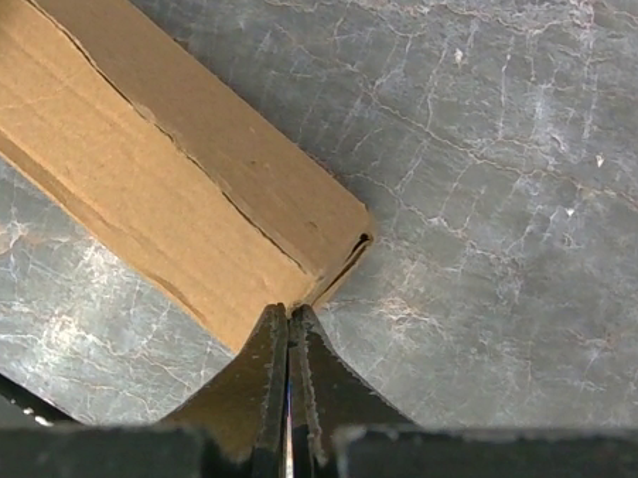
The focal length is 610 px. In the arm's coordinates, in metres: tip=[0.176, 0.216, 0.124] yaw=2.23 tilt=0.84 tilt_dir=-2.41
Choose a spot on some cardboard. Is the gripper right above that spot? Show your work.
Cardboard: pixel (45, 62)
Where the gripper would land: (314, 272)
Offset right in the picture ≈ -0.072 m
Offset up in the picture ≈ 0.069 m
Picture right, in the arm's axes = (cos(yaw), sin(yaw)) = (cos(2.23), sin(2.23)) = (-0.612, 0.790)
Picture up, in the arm's axes = (-sin(yaw), cos(yaw)) = (-0.790, -0.612)
Move = offset right · picture right + offset up · picture up = -0.072 · (-0.612, 0.790) + 0.069 · (-0.790, -0.612) = (-0.010, -0.099) m
Target = tip + move = (0.176, 0.216) + (-0.010, -0.099) = (0.166, 0.117) m
Length of the move = √((-0.010)² + (-0.099)²) = 0.100 m
Lined up (within 0.02 m)? 0.100 ≥ 0.02, so no
